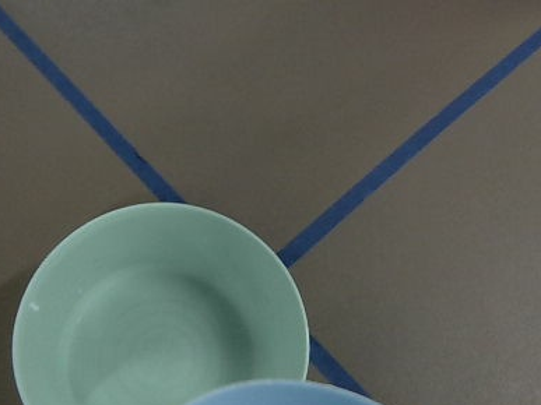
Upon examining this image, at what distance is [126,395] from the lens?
0.285 metres

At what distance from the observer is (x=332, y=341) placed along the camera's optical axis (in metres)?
0.318

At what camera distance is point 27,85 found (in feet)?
1.171

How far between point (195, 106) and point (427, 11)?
0.174 metres

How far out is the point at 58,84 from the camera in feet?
1.182

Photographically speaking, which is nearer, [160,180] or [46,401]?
[46,401]

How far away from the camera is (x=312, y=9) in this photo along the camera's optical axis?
1.369ft

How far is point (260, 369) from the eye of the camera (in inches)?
11.33

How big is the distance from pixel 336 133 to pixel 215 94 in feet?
0.241

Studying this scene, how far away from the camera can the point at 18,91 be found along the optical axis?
1.164 ft

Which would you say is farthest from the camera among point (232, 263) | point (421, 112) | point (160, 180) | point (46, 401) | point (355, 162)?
point (421, 112)

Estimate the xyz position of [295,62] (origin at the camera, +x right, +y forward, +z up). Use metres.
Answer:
(0.015, 0.395, 0.086)

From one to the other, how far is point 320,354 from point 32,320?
0.444 ft

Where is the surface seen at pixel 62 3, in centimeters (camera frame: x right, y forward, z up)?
(-12.8, 38.9, 12.3)

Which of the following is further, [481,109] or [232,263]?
[481,109]

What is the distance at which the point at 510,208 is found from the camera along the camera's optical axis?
37.0cm

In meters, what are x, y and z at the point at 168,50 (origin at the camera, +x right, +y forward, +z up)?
(-0.061, 0.384, 0.091)

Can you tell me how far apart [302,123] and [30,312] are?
7.34 inches

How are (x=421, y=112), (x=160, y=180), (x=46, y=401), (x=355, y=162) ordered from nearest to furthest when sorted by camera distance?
(x=46, y=401) < (x=160, y=180) < (x=355, y=162) < (x=421, y=112)

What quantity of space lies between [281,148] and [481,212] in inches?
4.58

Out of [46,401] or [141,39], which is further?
[141,39]

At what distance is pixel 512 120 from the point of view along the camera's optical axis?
400mm

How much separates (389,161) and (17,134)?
20.7 cm
